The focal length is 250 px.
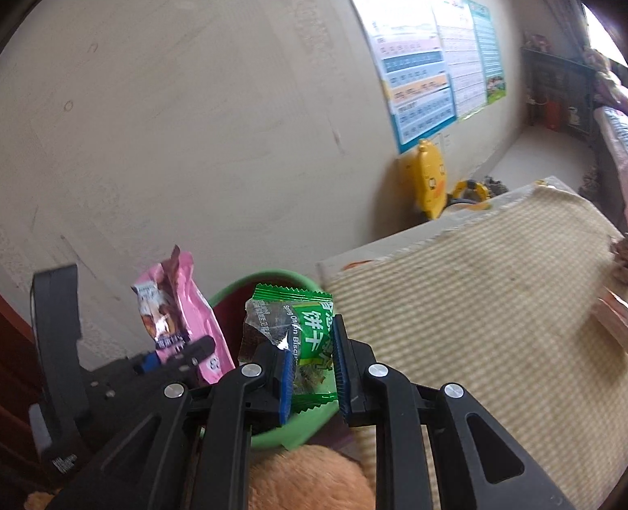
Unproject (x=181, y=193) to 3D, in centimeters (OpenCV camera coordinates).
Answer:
(-23.8, -11.2, 39.7)

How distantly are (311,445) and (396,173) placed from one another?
2.267 ft

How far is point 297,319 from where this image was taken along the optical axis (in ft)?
0.365

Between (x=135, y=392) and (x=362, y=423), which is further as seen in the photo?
(x=135, y=392)

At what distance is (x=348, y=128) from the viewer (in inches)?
20.78

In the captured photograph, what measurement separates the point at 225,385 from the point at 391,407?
49 mm

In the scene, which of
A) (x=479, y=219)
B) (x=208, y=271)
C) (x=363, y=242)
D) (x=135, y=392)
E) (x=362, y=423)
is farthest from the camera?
(x=363, y=242)

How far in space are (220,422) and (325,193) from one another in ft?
1.838

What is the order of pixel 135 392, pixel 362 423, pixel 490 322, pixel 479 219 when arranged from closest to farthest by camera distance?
pixel 362 423 → pixel 135 392 → pixel 490 322 → pixel 479 219

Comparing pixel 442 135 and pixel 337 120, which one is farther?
pixel 442 135

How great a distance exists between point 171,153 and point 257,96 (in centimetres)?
18.7

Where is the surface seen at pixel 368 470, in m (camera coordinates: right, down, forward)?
(0.050, 0.194, 0.159)

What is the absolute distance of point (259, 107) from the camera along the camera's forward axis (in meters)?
0.402

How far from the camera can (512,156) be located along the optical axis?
3.643 feet

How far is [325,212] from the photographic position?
0.601 meters

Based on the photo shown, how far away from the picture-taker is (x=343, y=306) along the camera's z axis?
305 mm

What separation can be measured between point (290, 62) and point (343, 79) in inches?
5.33

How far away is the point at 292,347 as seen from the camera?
3.97 inches

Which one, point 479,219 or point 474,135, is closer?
point 479,219

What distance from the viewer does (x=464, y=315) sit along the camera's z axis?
0.237 meters

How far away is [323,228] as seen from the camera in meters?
0.620

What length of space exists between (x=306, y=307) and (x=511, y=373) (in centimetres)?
22.8

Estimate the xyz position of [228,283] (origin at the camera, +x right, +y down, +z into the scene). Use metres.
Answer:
(-0.191, 0.062, 0.536)
